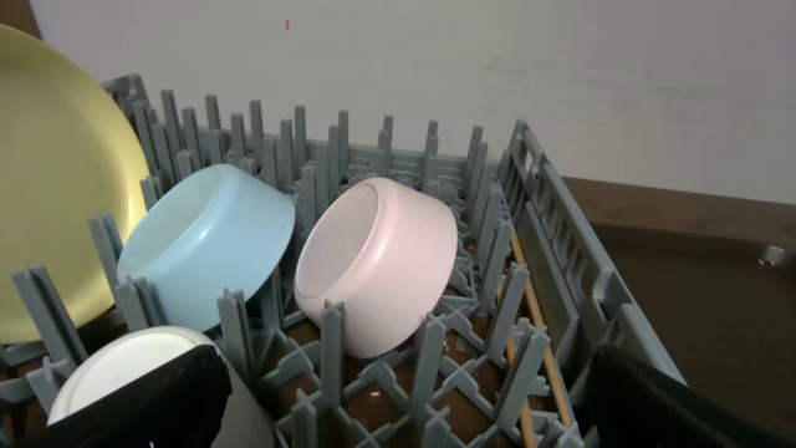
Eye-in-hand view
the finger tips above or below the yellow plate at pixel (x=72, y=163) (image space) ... Below.
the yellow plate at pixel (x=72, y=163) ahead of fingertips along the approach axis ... 20.3 cm.
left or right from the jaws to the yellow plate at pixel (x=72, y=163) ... Left.
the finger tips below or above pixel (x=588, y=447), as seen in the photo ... Above.
